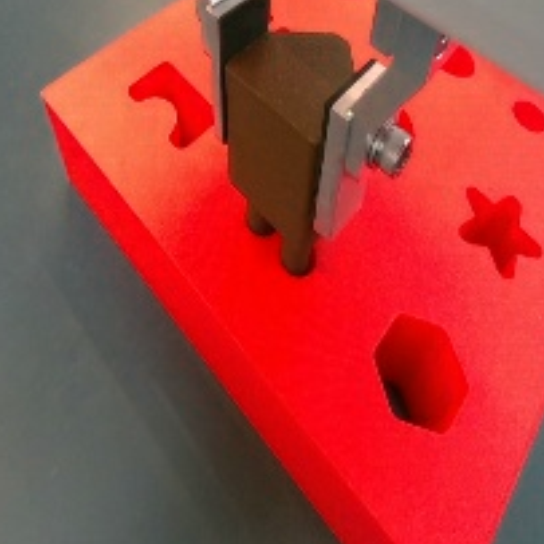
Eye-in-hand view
The depth of the surface at (167, 505) is 175 mm.
The camera sees the surface at (41, 4) at a depth of 285 mm.
The Euclidean distance from the surface at (52, 336) to the surface at (312, 202) measures 139 mm.
Checking the surface at (52, 336) against the surface at (312, 202), the farther from the camera turns out to be the surface at (52, 336).
Relative to the camera, the surface at (285, 263) sits at a depth of 164 mm.
